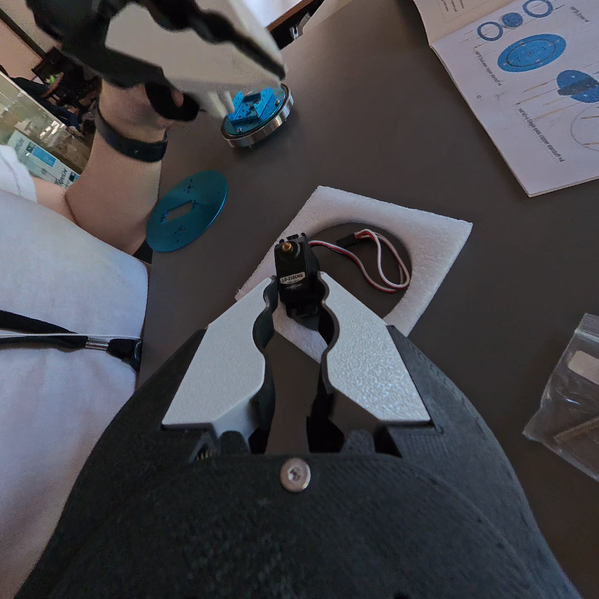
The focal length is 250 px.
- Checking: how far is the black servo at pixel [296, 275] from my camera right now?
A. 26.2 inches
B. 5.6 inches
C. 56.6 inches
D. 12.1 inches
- B
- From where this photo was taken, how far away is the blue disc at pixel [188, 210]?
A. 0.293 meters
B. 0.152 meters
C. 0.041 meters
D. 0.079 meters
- A
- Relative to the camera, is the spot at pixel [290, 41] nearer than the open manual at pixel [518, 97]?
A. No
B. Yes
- A
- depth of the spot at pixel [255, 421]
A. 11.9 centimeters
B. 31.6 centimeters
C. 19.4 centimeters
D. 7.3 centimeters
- D
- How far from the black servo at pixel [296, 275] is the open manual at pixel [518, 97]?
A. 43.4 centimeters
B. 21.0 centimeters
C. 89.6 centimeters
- B
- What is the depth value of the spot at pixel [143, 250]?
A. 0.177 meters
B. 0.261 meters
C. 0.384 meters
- C
